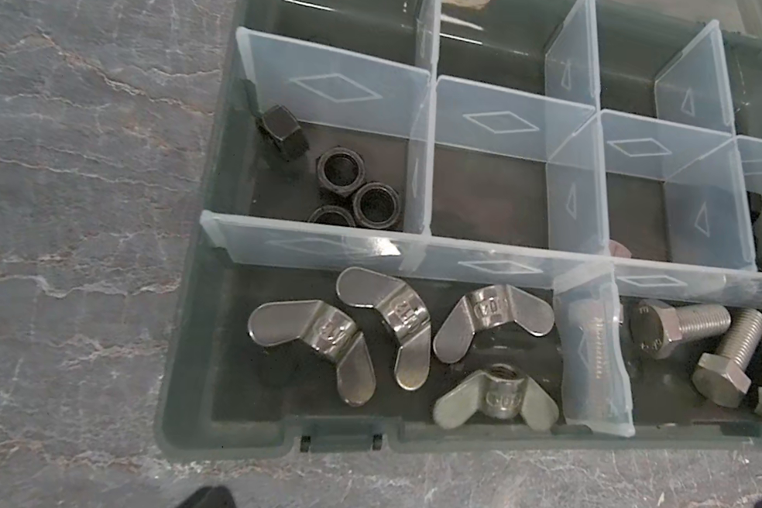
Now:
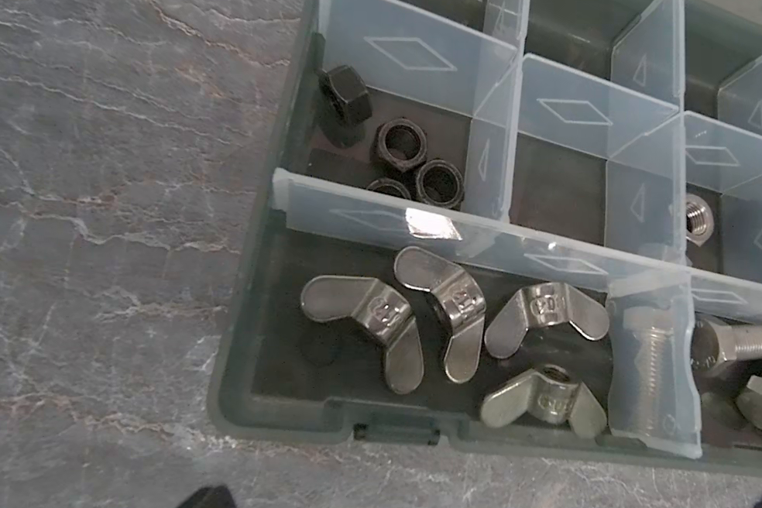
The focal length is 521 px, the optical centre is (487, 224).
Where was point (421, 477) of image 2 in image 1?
[382, 483]
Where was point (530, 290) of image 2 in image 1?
[473, 295]
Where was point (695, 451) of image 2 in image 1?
[629, 430]
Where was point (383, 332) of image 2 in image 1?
[331, 350]
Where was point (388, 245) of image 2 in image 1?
[332, 268]
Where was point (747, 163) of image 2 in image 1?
[677, 150]
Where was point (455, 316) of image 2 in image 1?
[399, 327]
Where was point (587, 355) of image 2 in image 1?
[539, 350]
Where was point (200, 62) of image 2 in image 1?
[145, 118]
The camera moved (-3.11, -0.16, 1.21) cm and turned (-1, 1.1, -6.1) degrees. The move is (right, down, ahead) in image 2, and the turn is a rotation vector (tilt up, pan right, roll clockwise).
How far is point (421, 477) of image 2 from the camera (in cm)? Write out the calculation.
In image 1: (382, 483)
Lens distortion: small, but non-square pixels can throw off triangulation
Depth ~ 19.8 cm
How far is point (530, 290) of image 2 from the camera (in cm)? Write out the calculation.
In image 1: (473, 295)
Lens distortion: small
With the camera's turn undone = (473, 295) rotated by (1, -1.1, 6.1) degrees = (456, 283)
Disparity in x = 456 - 530 = -74 px
Pixels from centre = 456 - 487 = -31 px
Depth = (focal length * move right - pixels from centre * move ahead) / disparity = (521 * (-3.11) - (-31) * 1.21) / (-74) = (-1620.31 - (-37.51)) / (-74) = -1582.8 / (-74) = 21.4 cm
